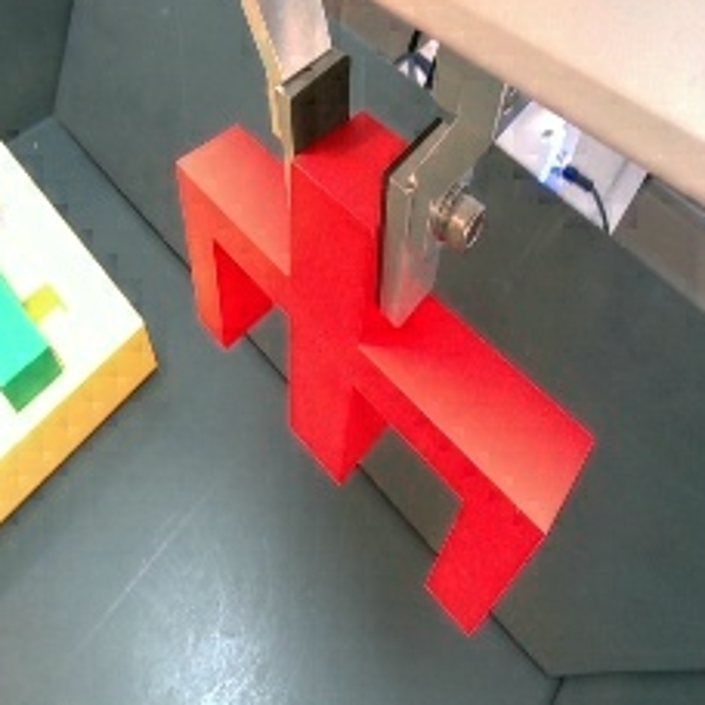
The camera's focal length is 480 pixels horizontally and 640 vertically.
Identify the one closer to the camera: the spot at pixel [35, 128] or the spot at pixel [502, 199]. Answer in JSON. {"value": "spot at pixel [502, 199]"}
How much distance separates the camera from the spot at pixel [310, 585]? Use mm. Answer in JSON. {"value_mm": 358}
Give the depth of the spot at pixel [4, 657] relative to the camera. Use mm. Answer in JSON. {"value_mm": 313}
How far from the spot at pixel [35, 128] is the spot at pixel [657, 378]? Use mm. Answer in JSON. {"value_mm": 616}
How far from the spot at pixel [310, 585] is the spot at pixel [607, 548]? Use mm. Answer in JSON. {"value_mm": 206}
